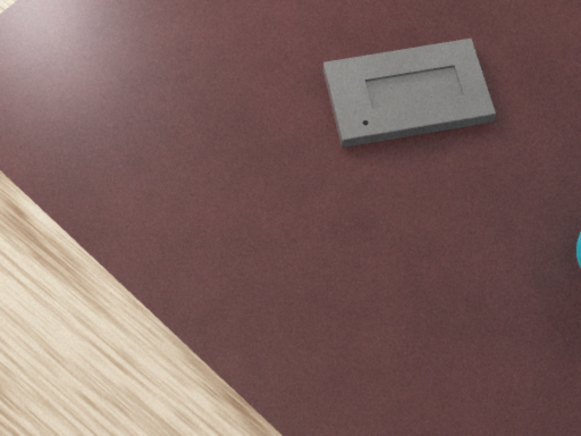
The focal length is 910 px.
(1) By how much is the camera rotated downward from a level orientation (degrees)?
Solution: Approx. 66°.
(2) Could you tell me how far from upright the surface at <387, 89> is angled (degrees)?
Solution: Approx. 90°.
